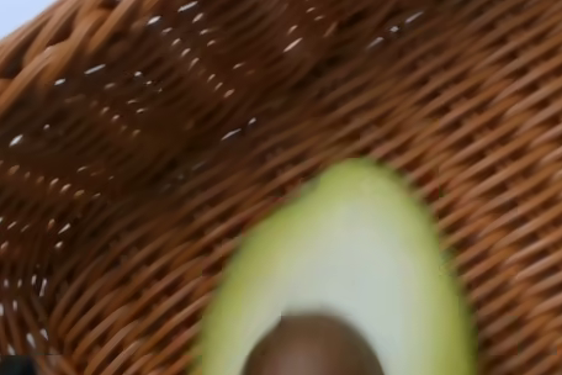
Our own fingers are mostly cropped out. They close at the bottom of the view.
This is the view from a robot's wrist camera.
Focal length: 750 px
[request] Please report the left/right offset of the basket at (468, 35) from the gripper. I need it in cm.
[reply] right: 5.3 cm
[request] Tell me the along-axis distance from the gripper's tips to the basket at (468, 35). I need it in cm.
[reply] ~11.2 cm
